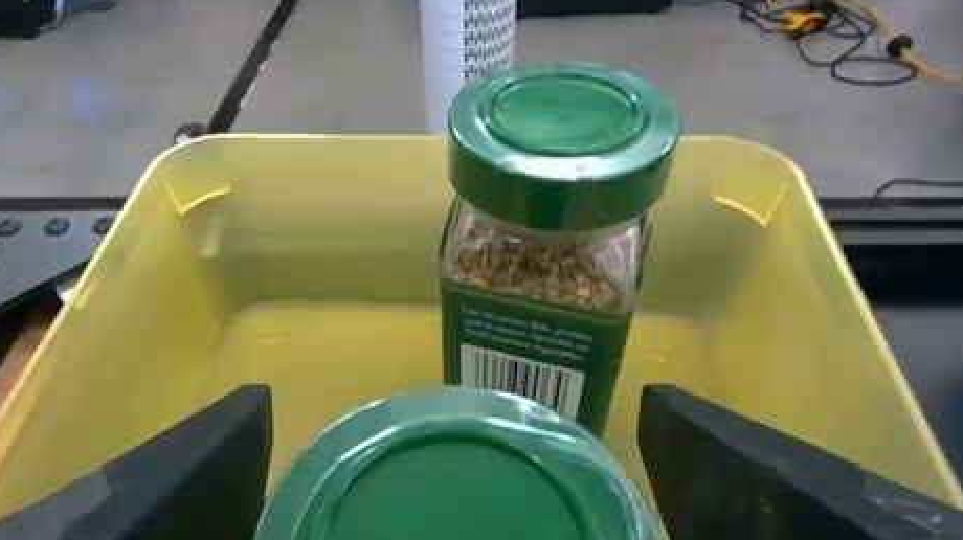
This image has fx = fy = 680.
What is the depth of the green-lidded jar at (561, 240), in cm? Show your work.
Physical size ≈ 4.0 cm
Opposite edges: (450, 212), (641, 260)
Size in pixels = √((641 − 450)² + (260 − 212)²) = 197 px
Distance from the camera = focal length × physical size ÷ size in pixels = 680 × 4.0 ÷ 197 = 13.8 cm
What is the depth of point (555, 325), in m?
0.14
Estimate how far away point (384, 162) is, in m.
0.21
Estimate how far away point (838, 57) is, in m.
2.08
